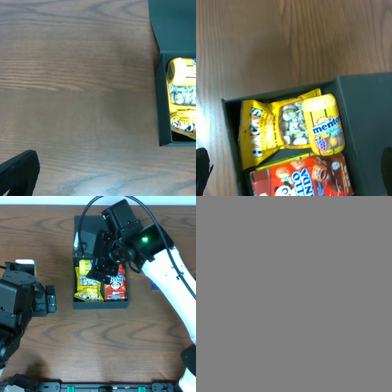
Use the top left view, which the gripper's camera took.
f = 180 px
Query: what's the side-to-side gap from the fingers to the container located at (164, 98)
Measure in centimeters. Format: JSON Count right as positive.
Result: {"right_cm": 9.0}
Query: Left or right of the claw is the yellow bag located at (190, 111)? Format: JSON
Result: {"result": "right"}
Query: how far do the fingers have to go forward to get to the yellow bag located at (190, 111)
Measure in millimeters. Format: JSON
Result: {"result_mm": 237}
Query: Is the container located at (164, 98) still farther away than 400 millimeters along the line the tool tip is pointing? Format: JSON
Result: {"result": false}
